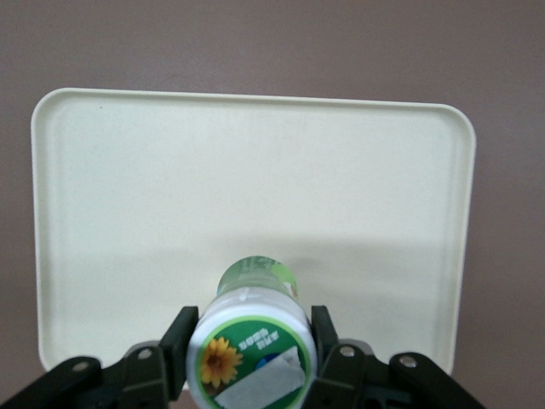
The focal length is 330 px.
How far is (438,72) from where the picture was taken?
0.953 feet

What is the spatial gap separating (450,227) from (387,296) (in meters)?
0.087

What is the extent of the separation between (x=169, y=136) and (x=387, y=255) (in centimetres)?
22.7

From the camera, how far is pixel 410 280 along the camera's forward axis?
1.008 feet

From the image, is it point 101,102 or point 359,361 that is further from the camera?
point 101,102

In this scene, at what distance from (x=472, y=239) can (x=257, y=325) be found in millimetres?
263

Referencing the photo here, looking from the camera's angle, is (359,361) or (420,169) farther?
(420,169)

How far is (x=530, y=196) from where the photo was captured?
0.992ft

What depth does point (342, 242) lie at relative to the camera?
0.304m

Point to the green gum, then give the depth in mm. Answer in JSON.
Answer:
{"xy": [253, 341], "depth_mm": 126}

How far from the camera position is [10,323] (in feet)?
1.026

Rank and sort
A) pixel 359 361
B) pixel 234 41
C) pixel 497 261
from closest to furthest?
pixel 359 361 → pixel 234 41 → pixel 497 261

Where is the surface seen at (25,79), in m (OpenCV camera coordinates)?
(-0.225, -0.112, 0.291)

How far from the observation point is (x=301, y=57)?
289 millimetres

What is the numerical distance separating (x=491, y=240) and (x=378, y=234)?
4.28 inches

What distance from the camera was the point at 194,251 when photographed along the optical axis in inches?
11.99

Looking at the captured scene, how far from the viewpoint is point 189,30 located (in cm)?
28.7

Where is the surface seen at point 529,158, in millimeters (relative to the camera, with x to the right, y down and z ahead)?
(232, -43, 299)
